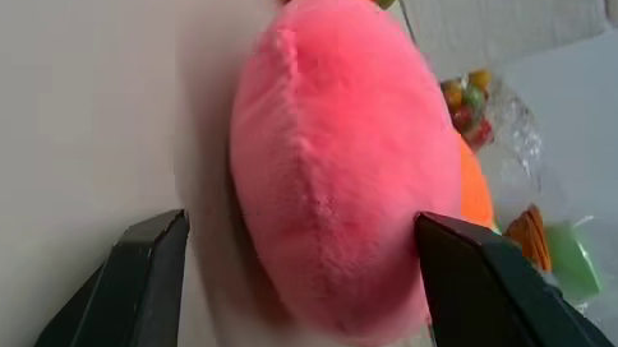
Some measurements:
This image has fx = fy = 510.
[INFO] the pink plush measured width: 5 cm.
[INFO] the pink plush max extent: 8 cm.
